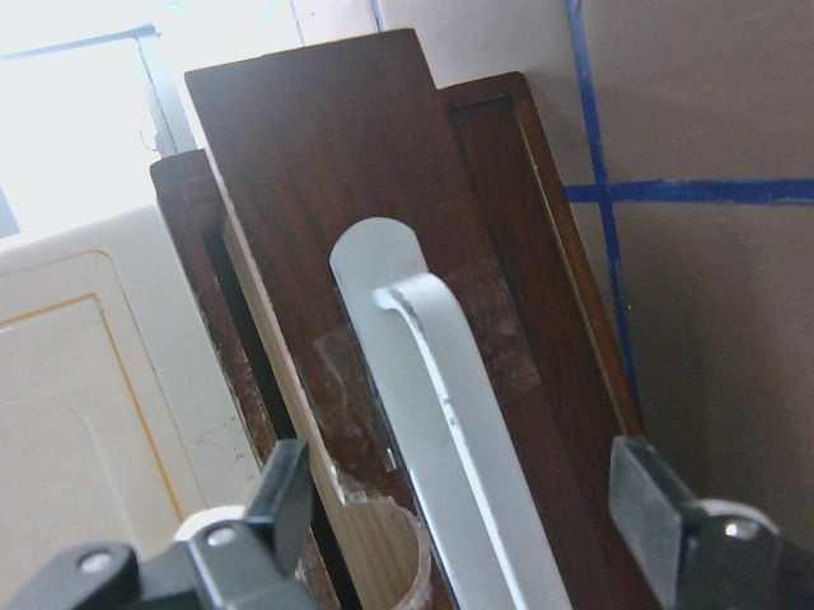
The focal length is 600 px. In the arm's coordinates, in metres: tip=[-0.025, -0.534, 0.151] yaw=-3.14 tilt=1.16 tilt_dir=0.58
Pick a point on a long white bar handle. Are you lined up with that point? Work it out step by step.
Long white bar handle: pixel (440, 394)
Spot straight below the gripper: (468, 443)
Offset right in the image ≈ -0.010 m
Offset up in the image ≈ 0.011 m
Image right, in the arm's axes = (cos(yaw), sin(yaw)) = (cos(-3.14), sin(-3.14)) = (-1.000, -0.002)
Image up, in the arm's axes = (-sin(yaw), cos(yaw)) = (0.002, -1.000)
Move = offset right × image right + offset up × image up = -0.010 × (-1.000, -0.002) + 0.011 × (0.002, -1.000) = (0.010, -0.011) m
Target = tip + move = (-0.025, -0.534) + (0.010, -0.011) = (-0.015, -0.545) m
Length of the move = √(0.010² + (-0.011)²) = 0.015 m
Lined up (within 0.02 m)? 0.015 < 0.02, so yes
